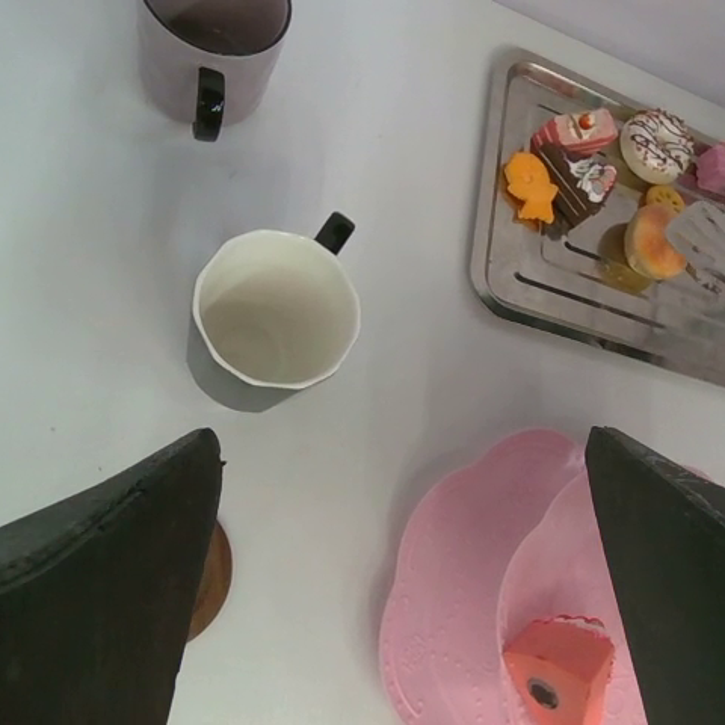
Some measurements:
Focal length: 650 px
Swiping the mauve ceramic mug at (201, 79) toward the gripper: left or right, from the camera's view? right
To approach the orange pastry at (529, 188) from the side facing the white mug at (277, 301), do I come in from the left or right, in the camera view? left
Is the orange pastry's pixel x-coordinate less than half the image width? no
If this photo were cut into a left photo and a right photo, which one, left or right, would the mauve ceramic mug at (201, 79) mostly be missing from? right
